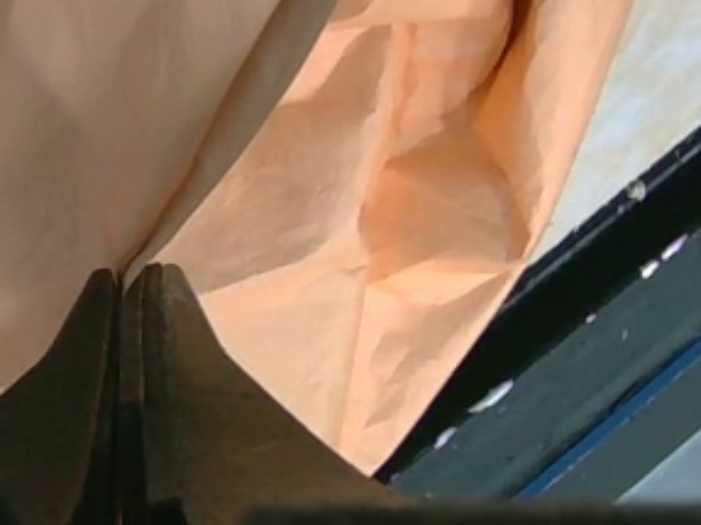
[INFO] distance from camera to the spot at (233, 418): 9.3 centimetres
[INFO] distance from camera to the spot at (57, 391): 9.7 centimetres
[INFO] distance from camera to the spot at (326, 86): 14.6 centimetres
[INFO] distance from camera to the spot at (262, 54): 11.9 centimetres
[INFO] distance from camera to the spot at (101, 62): 12.2 centimetres
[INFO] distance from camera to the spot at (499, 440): 33.5 centimetres
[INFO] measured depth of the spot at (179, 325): 12.0 centimetres
